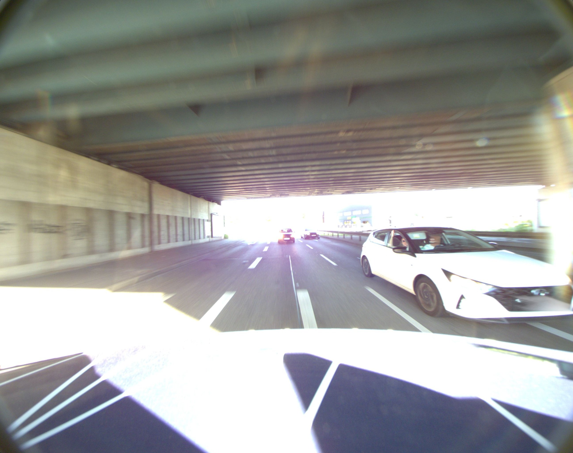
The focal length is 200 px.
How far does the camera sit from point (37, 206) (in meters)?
6.82

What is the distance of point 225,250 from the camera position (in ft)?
52.4

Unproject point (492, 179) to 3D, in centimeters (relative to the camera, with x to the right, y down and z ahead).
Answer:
(1705, -412, 1676)

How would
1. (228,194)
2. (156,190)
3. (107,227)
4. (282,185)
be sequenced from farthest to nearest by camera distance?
(228,194) > (282,185) > (156,190) > (107,227)

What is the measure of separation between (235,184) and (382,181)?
1193 cm

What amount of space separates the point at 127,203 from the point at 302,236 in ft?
57.2

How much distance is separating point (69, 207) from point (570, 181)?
1522cm

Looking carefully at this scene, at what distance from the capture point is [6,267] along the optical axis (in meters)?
6.03

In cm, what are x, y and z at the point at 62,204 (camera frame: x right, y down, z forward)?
(-851, -90, 762)

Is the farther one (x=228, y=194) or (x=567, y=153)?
(x=228, y=194)

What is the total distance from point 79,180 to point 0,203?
2.63 meters

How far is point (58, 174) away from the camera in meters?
7.50

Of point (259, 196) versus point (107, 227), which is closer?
point (107, 227)

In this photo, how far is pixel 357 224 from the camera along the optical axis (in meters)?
61.8

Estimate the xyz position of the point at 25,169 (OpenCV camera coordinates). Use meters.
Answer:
(-8.52, -1.91, 6.54)

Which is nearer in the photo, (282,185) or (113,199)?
(113,199)

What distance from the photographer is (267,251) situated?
14.2 meters

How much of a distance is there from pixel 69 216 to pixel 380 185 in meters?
19.9

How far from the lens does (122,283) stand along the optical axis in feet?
20.1

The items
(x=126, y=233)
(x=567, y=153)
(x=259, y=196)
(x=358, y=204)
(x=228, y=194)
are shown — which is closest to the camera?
(x=567, y=153)

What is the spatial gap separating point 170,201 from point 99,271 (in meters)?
7.98

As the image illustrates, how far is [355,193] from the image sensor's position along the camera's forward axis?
22.4m

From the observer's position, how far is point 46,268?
7068 millimetres
